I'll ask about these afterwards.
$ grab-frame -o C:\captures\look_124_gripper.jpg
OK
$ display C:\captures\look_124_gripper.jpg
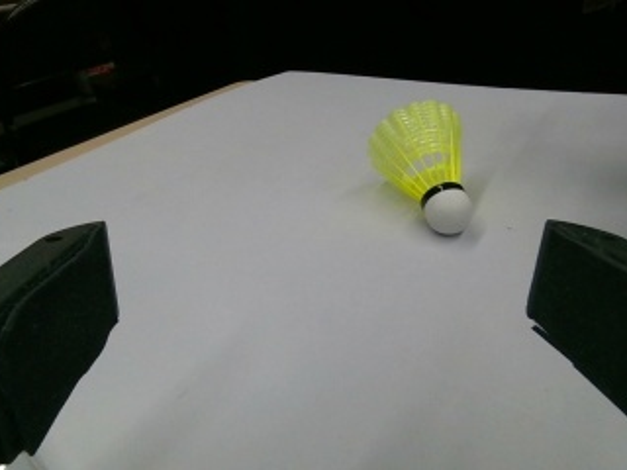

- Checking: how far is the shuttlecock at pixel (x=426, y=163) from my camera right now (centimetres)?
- 26.2 cm
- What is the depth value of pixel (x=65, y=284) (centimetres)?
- 6.9 cm
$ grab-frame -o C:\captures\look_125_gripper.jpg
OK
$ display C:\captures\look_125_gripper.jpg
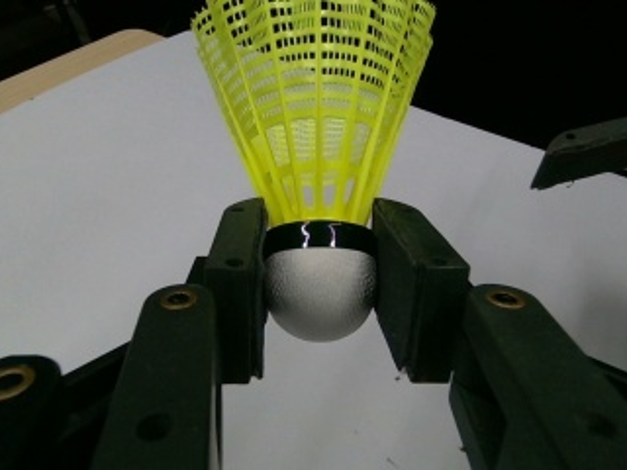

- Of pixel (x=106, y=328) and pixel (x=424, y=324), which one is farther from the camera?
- pixel (x=106, y=328)
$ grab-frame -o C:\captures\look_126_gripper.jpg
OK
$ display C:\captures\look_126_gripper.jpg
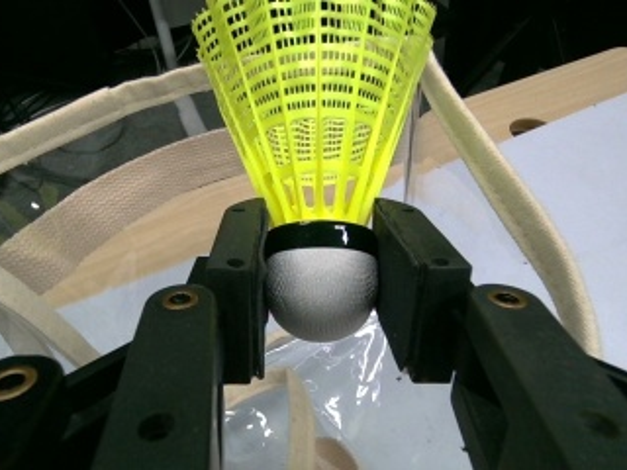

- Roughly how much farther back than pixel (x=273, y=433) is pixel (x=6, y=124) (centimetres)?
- 126.1 cm
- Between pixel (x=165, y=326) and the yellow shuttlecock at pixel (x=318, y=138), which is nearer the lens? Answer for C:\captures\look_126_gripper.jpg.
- pixel (x=165, y=326)
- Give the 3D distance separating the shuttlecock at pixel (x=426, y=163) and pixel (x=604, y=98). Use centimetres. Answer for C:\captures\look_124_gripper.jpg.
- 29.5 cm
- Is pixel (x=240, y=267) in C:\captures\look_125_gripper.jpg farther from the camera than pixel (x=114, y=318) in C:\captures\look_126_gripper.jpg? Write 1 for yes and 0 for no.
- 0
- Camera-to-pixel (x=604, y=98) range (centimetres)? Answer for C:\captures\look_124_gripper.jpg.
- 43.5 cm
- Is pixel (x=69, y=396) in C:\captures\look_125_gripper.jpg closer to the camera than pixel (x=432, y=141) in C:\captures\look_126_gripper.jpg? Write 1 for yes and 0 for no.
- 1
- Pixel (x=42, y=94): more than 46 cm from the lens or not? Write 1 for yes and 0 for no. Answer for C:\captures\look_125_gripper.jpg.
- 0
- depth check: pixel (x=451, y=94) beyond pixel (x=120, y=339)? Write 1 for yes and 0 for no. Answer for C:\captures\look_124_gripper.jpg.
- 1
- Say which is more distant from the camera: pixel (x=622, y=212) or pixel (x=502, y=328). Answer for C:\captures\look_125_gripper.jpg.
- pixel (x=622, y=212)
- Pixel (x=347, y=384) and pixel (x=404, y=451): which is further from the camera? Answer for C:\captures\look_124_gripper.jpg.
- pixel (x=347, y=384)
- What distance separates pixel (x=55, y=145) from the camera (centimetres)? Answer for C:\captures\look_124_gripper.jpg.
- 105.6 cm
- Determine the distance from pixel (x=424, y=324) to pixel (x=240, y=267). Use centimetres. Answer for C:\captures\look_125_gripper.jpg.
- 3.4 cm
